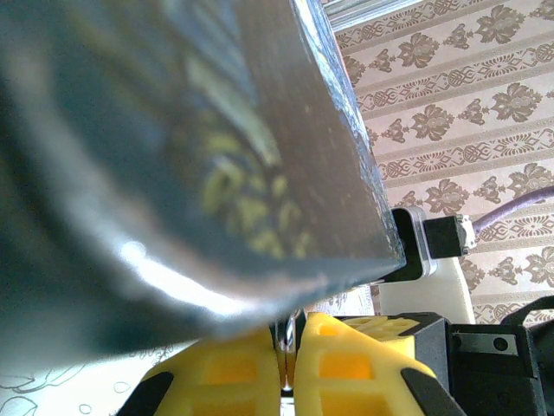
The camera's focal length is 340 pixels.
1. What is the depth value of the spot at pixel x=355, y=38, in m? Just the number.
0.677
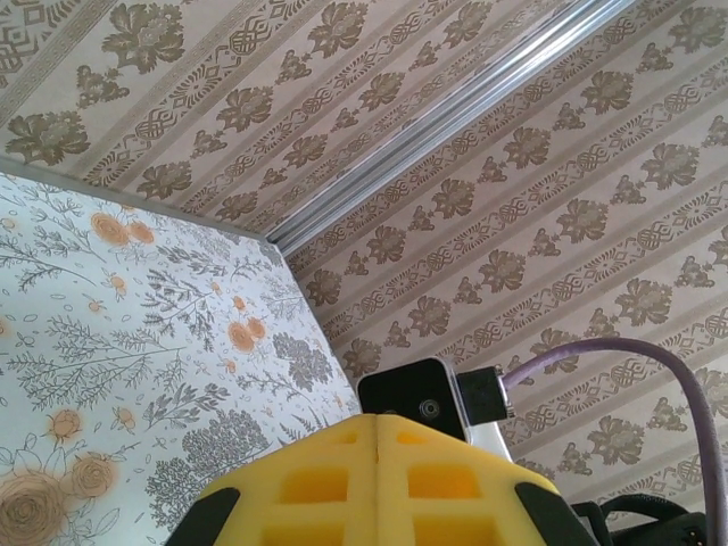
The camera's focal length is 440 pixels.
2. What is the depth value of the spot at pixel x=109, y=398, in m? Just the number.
0.335
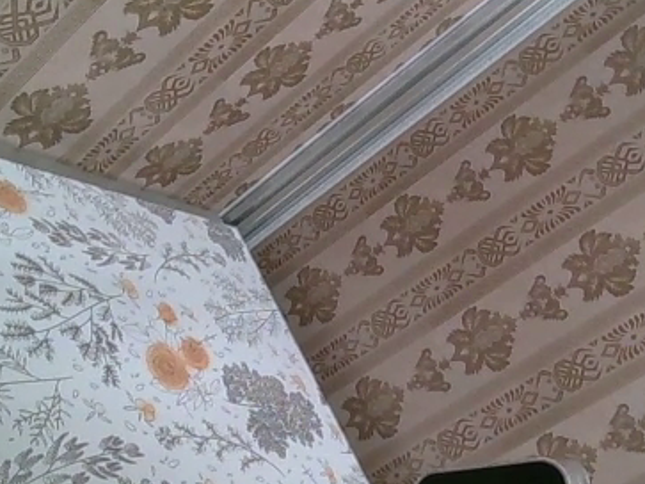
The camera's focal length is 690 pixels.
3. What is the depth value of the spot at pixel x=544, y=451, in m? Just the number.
0.625
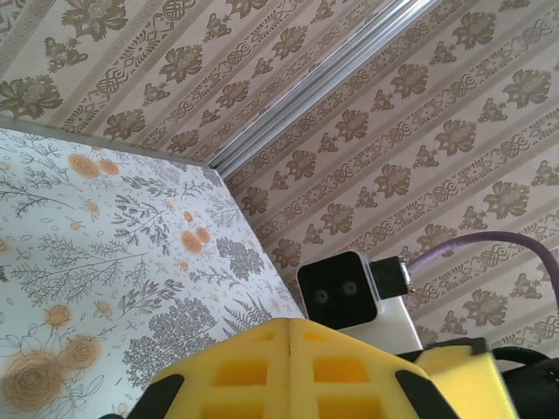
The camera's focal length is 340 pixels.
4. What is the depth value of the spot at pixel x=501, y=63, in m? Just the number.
0.594
